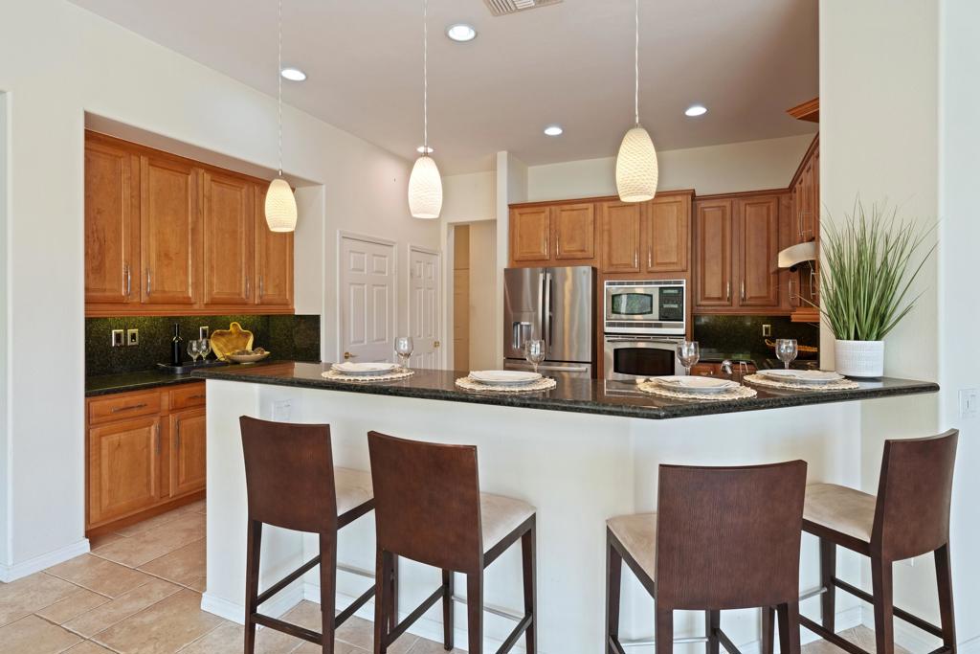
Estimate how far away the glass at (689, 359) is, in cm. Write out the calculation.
Opposite edges: (687, 340), (687, 375)
Real size ~ 14.3 cm
Apparent size = 375 - 340 = 35 px
Focal length ~ 490 px
Depth = focal length * real size / apparent size = 490 * 14.3 / 35 = 200.2 cm
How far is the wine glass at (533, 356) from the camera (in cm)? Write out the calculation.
Opposite edges: (534, 339), (534, 372)
Real size ~ 14.4 cm
Apparent size = 372 - 339 = 33 px
Depth = focal length * real size / apparent size = 490 * 14.4 / 33 = 213.8 cm
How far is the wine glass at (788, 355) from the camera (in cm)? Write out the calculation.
Opposite edges: (786, 338), (786, 369)
Real size ~ 13.6 cm
Apparent size = 369 - 338 = 31 px
Depth = focal length * real size / apparent size = 490 * 13.6 / 31 = 215.0 cm
